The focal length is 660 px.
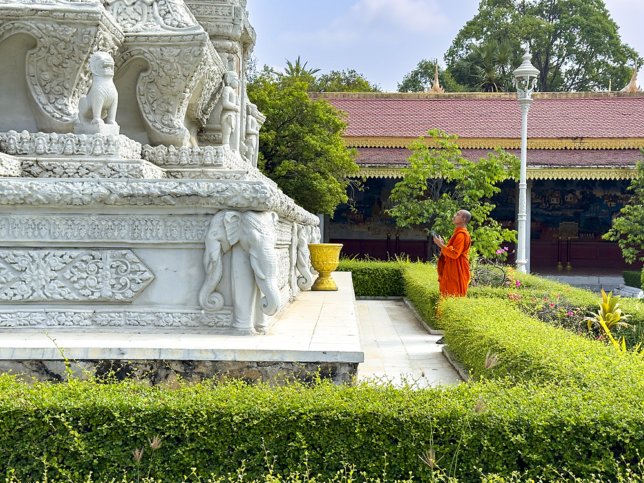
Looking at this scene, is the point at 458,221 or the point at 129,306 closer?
the point at 129,306

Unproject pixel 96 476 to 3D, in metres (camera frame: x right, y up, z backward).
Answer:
(-1.07, -1.12, -3.11)

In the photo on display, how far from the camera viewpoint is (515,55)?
3419 cm

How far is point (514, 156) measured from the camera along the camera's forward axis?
16500 millimetres

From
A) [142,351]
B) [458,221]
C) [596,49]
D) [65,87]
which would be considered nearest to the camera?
[142,351]

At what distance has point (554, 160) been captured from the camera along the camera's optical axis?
18328mm

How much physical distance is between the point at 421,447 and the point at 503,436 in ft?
1.26

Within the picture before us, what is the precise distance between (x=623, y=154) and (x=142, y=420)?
18734mm

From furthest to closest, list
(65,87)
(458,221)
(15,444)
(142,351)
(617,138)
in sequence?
(617,138), (458,221), (65,87), (142,351), (15,444)

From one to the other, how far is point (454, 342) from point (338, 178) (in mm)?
10966

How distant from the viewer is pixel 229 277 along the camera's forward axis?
4.73 m

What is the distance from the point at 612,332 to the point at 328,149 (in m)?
9.43

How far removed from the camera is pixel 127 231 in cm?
472

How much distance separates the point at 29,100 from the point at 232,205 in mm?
2514

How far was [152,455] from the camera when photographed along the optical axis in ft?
10.3

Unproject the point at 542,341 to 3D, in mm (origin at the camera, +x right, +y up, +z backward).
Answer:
(1558, -708, -4633)

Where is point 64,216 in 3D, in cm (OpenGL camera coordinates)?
(-185, 18, -470)

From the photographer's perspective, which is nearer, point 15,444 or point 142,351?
point 15,444

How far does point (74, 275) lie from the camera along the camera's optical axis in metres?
4.71

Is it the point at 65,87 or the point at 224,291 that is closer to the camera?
the point at 224,291

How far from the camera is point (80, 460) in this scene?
312 cm

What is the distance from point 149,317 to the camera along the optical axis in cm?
473

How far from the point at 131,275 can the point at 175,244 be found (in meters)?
0.39
